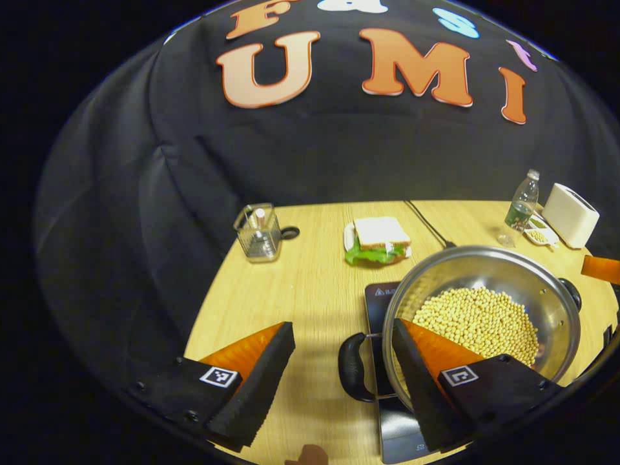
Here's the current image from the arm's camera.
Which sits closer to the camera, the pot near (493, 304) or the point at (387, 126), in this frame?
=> the pot near (493, 304)
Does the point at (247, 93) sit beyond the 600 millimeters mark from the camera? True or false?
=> false
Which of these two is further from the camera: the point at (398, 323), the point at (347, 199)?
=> the point at (347, 199)
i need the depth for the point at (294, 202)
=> approximately 631 millimeters
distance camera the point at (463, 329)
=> approximately 182 millimeters
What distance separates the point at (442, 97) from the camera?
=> approximately 362 millimeters
